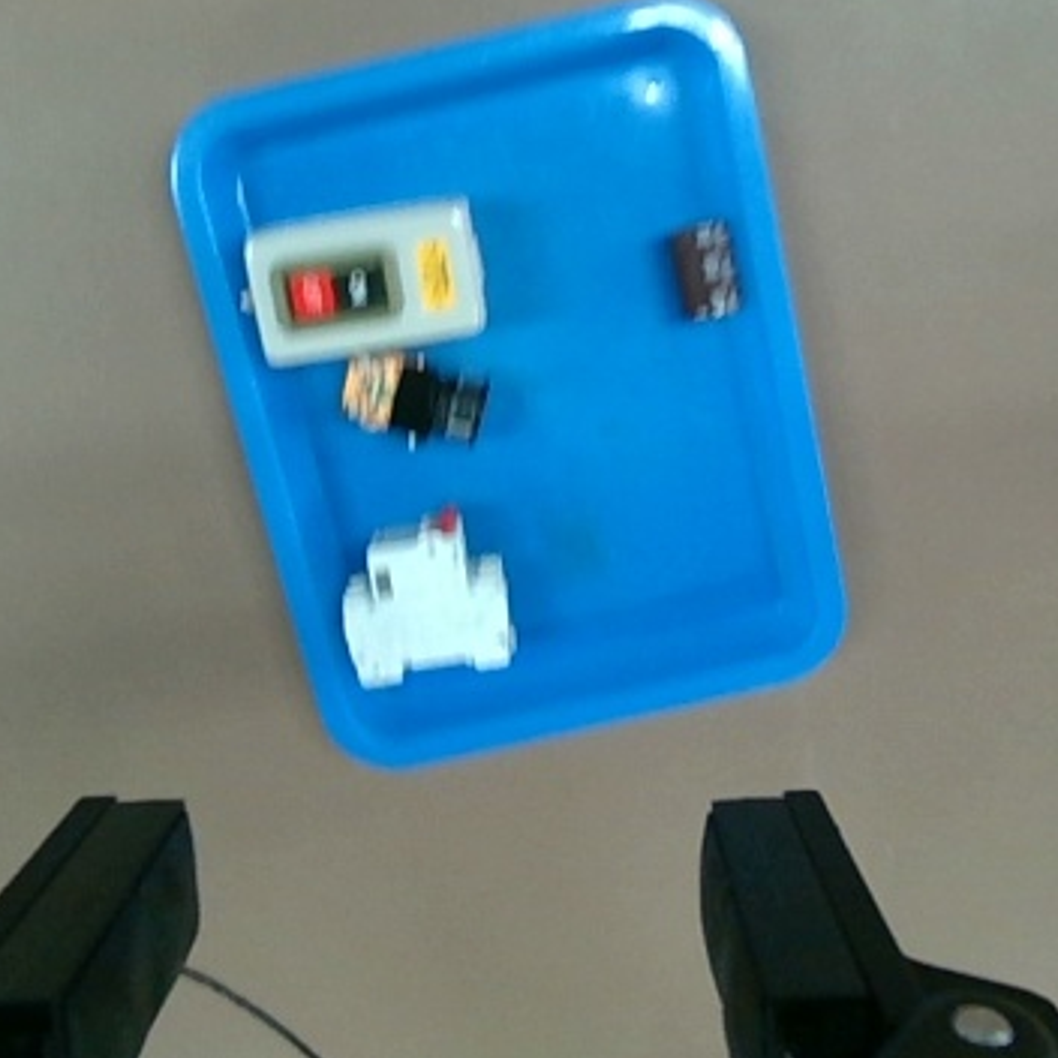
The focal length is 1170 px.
Where along the depth axis is the blue tray, counting from the camera in centimeters? Number only. -> 58
Does the blue tray stretch wider than 46 centimetres? True or false? -> false
